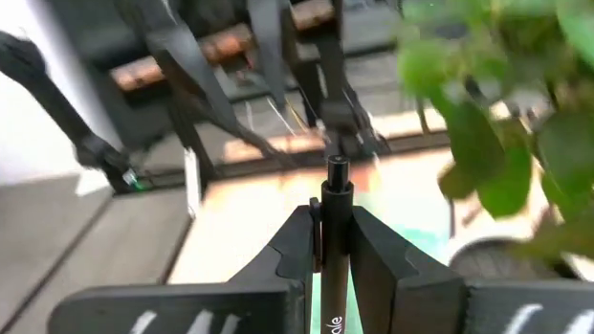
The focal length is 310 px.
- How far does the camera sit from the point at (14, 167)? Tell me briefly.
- Measured from the camera, the point at (14, 167) is 3.08 meters away.
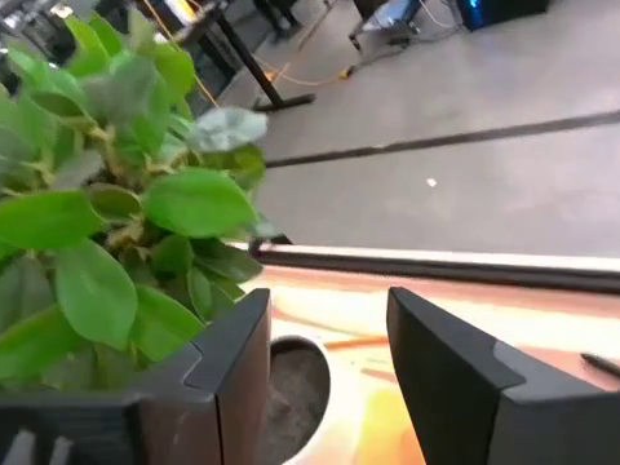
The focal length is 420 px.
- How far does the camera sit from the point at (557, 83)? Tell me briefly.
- Measured from the camera, the point at (557, 83) is 2.00 meters away.
